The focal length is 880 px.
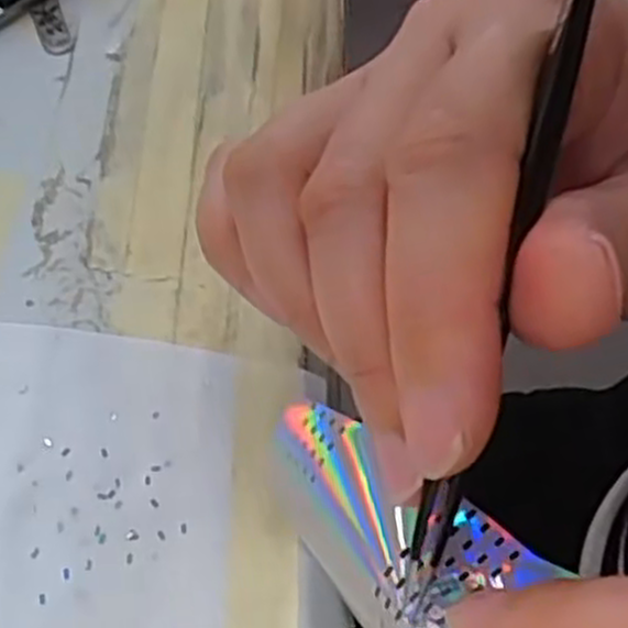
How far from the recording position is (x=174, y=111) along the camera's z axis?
0.259 m

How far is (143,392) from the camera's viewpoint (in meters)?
0.204

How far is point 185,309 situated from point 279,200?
7.7 cm

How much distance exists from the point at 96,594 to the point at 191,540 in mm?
23

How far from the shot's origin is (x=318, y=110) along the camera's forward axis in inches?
6.30

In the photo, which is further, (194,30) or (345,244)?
(194,30)

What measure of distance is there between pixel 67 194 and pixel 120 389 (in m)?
0.066

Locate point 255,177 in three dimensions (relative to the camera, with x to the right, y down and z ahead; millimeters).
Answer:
(-10, -23, 152)

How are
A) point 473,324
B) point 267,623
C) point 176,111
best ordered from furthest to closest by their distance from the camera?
point 176,111
point 267,623
point 473,324

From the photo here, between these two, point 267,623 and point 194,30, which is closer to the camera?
point 267,623

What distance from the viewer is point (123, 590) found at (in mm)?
176

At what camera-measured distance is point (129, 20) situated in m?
0.279

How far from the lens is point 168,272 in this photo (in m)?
0.226

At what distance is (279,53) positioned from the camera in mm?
281

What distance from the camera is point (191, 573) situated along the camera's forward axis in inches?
7.06

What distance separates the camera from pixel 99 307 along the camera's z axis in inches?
8.56

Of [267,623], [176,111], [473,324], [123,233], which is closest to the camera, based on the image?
[473,324]

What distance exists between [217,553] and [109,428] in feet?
0.127

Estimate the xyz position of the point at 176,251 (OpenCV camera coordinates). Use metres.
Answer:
(-0.036, -0.016, 0.230)

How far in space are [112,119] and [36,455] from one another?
10.9 centimetres

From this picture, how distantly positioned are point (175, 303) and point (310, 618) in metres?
0.085

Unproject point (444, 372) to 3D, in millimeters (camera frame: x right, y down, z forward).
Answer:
(18, 8, 124)

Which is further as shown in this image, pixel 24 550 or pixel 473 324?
pixel 24 550
